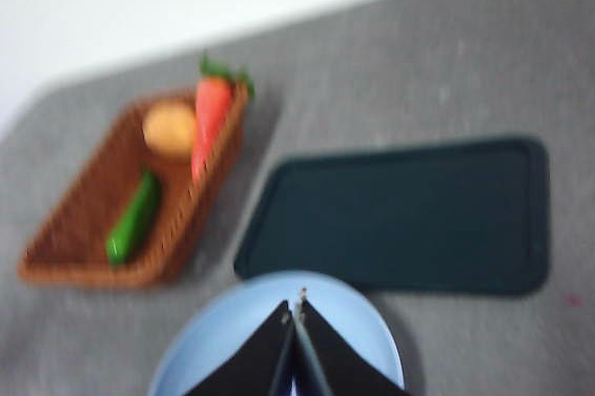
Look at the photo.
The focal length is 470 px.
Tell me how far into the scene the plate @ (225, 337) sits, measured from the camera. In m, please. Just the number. 0.415
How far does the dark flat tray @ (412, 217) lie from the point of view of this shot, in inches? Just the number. 16.5
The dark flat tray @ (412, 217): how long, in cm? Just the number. 27.2
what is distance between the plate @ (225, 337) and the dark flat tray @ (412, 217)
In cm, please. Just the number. 19.5
